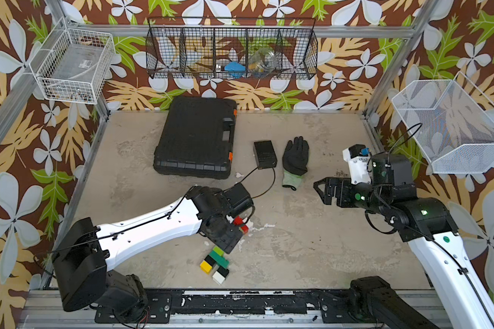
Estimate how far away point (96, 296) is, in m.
0.447
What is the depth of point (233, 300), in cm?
77.1
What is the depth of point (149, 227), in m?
0.473
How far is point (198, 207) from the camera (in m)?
0.536
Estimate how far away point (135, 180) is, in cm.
102.1
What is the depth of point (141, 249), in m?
0.468
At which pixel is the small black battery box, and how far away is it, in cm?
(266, 158), 101.3 cm
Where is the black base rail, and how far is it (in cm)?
(123, 306), 61.6 cm
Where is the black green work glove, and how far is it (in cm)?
(295, 158), 105.9 cm
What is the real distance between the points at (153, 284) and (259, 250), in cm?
32.9
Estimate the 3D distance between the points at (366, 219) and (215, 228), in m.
0.337
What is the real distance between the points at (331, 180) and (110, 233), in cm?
47.6
